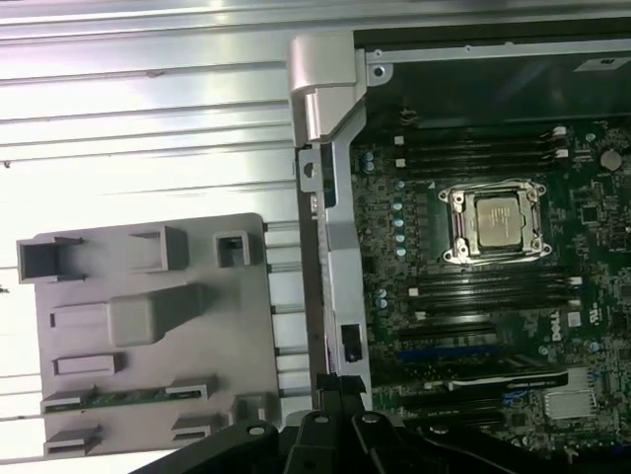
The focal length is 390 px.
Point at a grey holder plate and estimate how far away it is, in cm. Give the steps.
Location: (100, 286)
Edge pixels: (39, 347), (272, 324)
Span in pixels = sqrt((272 - 39)**2 + (347 - 324)**2) = 234 px
Real span ~ 21.6 cm
Depth = focal length * real span / span in pixels = 390 * 21.6 / 234 = 36.0 cm
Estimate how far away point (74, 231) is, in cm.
36.4
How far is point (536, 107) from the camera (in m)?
0.331
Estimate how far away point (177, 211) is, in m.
0.372
